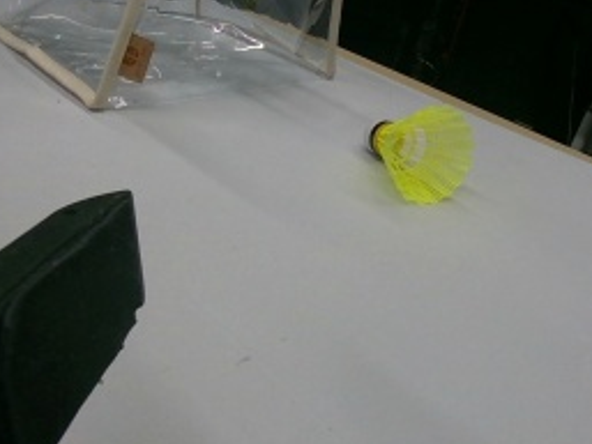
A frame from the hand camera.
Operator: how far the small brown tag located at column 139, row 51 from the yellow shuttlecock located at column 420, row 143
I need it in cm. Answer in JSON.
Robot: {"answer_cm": 20.5}
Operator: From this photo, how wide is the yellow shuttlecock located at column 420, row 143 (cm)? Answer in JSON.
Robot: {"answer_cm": 5.8}
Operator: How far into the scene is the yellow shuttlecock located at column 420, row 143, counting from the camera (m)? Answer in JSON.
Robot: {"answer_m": 0.344}
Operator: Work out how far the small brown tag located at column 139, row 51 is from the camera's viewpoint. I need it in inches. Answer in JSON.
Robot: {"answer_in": 13.7}
